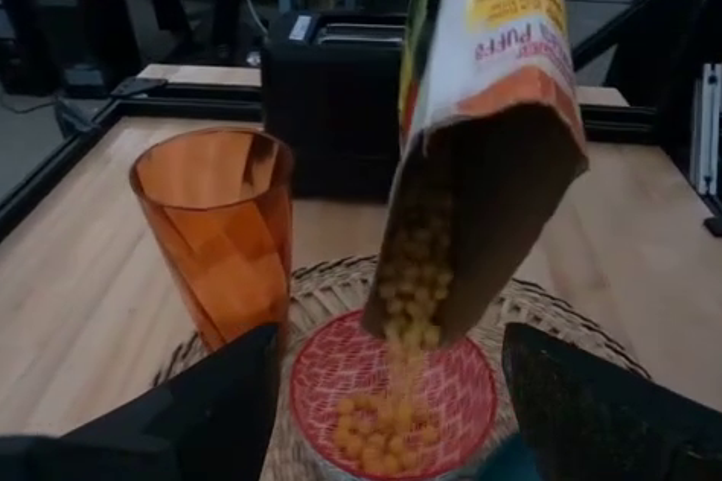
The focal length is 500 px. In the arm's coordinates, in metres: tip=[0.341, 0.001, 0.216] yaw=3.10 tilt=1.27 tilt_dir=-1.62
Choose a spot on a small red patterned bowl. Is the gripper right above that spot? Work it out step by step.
Small red patterned bowl: at (390, 414)
Going straight down, the gripper lands: below the picture
Gap right in the picture: about 0.012 m
Gap up in the picture: about 0.097 m
Picture right, in the arm's axes = (cos(yaw), sin(yaw)) = (cos(3.10), sin(3.10)) = (-0.999, 0.042)
Picture up, in the arm's axes = (-sin(yaw), cos(yaw)) = (-0.042, -0.999)
Move = gap right * picture right + gap up * picture up = 0.012 * (-0.999, 0.042) + 0.097 * (-0.042, -0.999) = (-0.016, -0.096) m
Target = tip + move = (0.341, 0.001) + (-0.016, -0.096) = (0.325, -0.095) m
Distance to move = sqrt((-0.016)^2 + (-0.096)^2) = 0.097 m
Lined up (within 0.02 m)? 0.097 >= 0.02, so no
